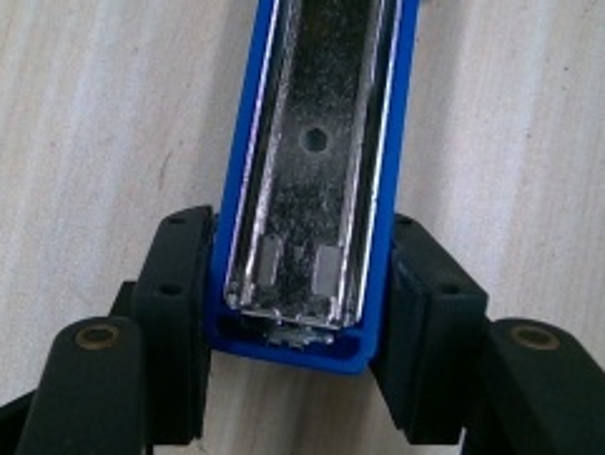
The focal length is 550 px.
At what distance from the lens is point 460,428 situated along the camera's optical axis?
0.264 feet

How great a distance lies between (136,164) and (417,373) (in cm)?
7.3

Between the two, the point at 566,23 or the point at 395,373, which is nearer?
the point at 395,373

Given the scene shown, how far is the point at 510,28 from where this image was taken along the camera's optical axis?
0.412 ft

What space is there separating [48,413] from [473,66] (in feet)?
0.35

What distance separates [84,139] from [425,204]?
75mm

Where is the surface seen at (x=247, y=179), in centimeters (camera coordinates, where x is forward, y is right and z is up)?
(8.6, -0.9, 0.8)

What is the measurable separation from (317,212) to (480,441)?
0.130 feet

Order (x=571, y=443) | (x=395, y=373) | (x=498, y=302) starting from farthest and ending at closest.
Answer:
(x=498, y=302) > (x=395, y=373) > (x=571, y=443)

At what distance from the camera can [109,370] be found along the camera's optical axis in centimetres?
6.2

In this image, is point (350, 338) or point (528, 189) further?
point (528, 189)

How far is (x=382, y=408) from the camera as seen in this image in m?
0.11

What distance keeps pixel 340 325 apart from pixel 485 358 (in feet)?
0.07

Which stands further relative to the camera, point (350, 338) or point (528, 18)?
point (528, 18)

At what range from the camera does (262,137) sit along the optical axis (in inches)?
3.47

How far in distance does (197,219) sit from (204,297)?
0.01 m

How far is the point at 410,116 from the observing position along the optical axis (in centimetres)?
12.0

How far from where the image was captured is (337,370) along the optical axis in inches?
3.23

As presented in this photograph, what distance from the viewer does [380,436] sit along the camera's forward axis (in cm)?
10.6

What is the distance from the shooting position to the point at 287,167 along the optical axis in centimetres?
8.8

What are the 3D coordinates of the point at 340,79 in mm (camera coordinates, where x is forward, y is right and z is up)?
(91, 6, 24)

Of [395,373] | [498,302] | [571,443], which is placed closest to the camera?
[571,443]

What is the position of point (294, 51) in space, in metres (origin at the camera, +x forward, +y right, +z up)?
(0.092, -0.001, 0.029)
